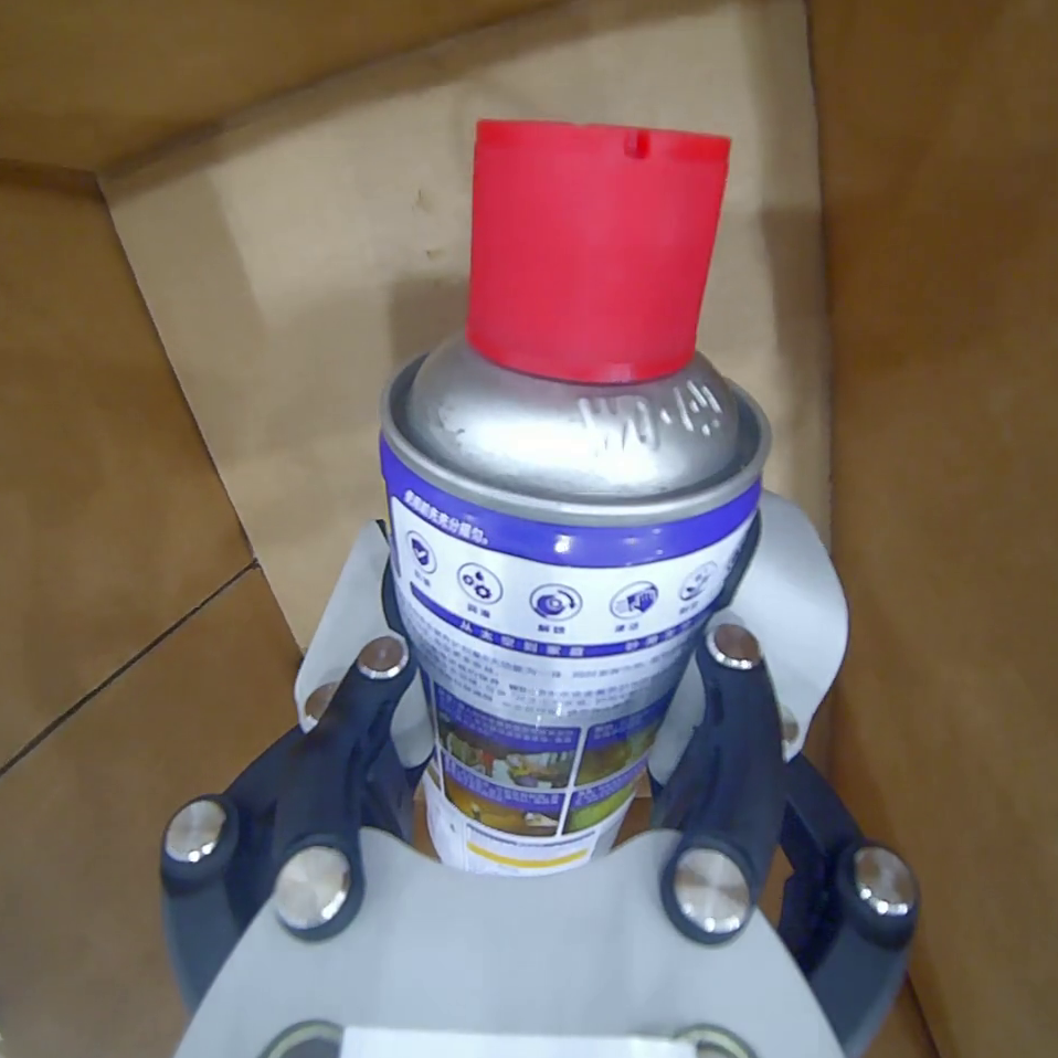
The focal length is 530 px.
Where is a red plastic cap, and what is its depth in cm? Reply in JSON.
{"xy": [596, 260], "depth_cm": 6.3}
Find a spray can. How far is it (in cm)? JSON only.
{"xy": [569, 480], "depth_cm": 6.8}
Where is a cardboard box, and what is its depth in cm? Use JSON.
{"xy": [1006, 402], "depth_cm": 8.4}
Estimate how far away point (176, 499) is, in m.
0.178
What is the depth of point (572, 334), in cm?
6.8
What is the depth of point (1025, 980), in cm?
9.6
